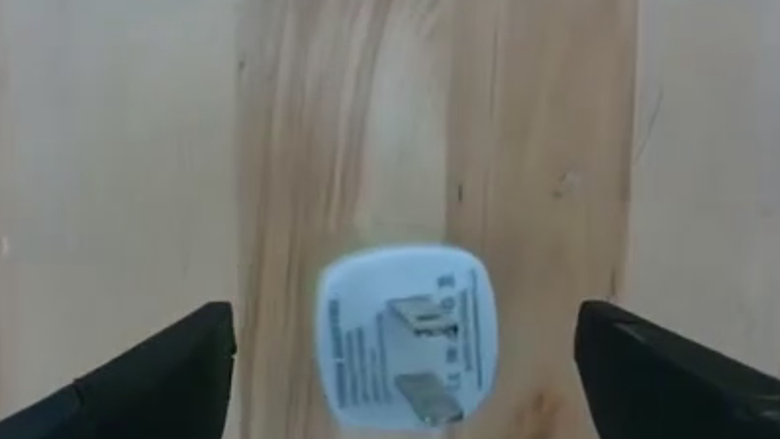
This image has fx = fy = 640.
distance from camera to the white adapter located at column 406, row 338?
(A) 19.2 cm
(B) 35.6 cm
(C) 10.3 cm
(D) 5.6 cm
C
